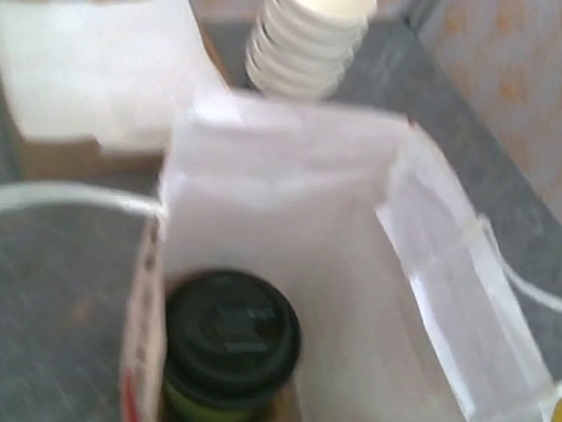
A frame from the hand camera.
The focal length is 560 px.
Work out how far pixel (561, 311) is from the camera's viewpoint.
Options: 602 mm | 1215 mm
602 mm
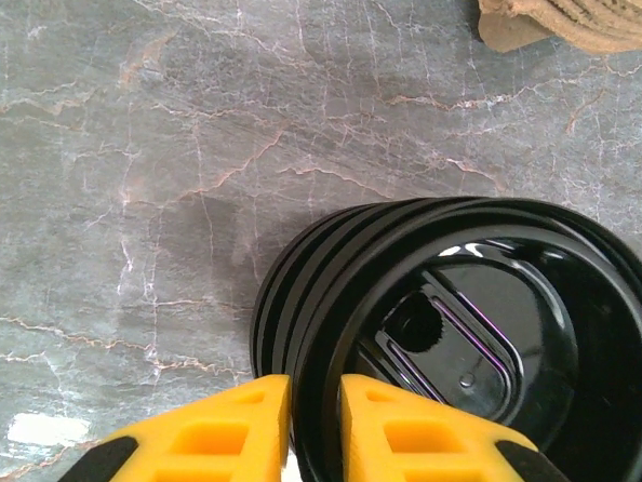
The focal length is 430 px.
Work out how far pixel (67, 58) is from the camera's viewpoint.
Options: 66 mm | 46 mm | 94 mm | 134 mm
134 mm
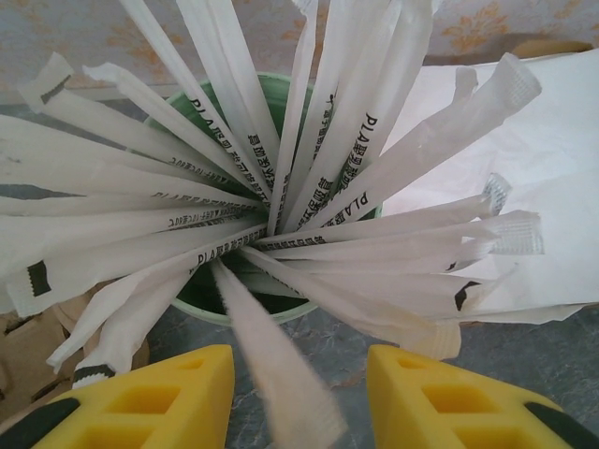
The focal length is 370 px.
Work out how far pixel (268, 142) is from the camera's viewpoint.
Options: 62 mm | 174 mm | 104 mm
174 mm
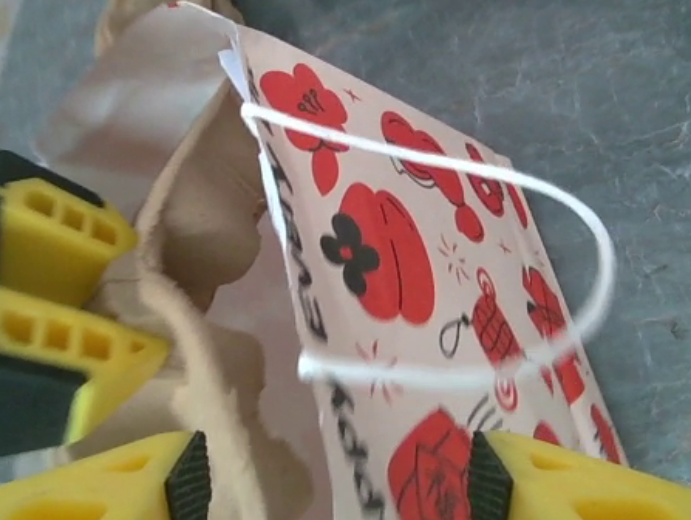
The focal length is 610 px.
Work out how far pixel (65, 274) is from the camera's viewpoint.
Options: 71 mm | 121 mm | 351 mm | 207 mm
207 mm
